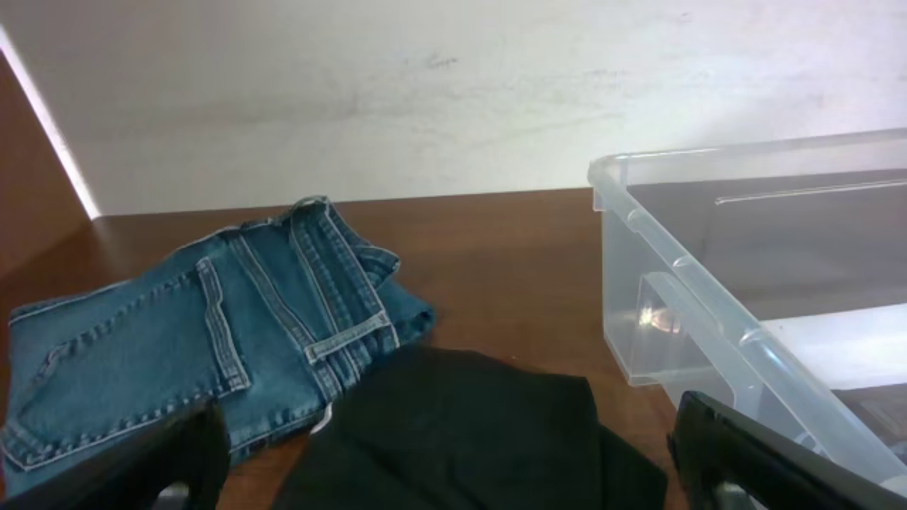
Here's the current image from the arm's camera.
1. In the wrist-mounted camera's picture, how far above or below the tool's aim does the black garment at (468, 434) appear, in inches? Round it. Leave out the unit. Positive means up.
-5
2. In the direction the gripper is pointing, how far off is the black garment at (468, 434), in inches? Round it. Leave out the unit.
4
